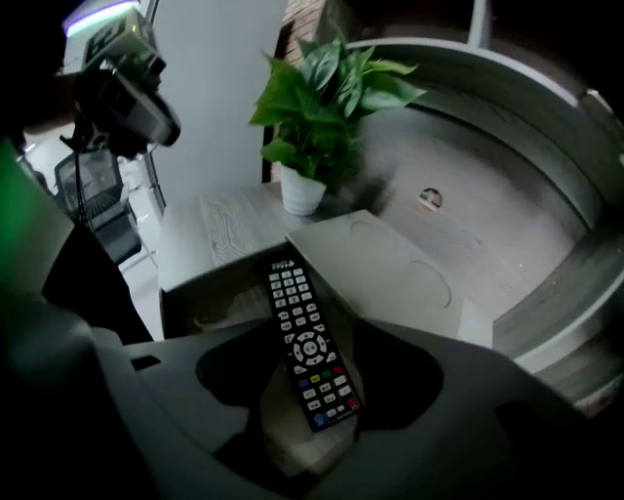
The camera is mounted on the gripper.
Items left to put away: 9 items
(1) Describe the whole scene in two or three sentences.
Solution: A wide-angle view looks down past a dark gripper at a black remote control with many buttons. Behind it are an open box-like or drawer-like space, a pale wood-look surface with a leafy green plant in a white pot, and grey shelving on the right. On the left, a dark chair stands in the background.
(2) Depth reading at the black remote control at pixel (305, 342)? Answer in a sentence.
Solution: Looking through the camera, the black remote control at pixel (305, 342) is about 12.5cm away.
(3) does the camera sit more than 56cm from the point at pixel (219, 228)
Write 1 for yes and 0 for no.
Solution: 0
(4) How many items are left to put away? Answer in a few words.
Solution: 9 items
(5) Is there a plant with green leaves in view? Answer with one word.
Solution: Yes
(6) In the actual world, the point at pixel (219, 228) is how far from the point at pixel (201, 293)? Answer in a sentence.
Solution: The distance separating the point at pixel (219, 228) and the point at pixel (201, 293) is roughly 14.9cm.
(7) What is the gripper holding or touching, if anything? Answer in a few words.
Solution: Apparently a black remote control.
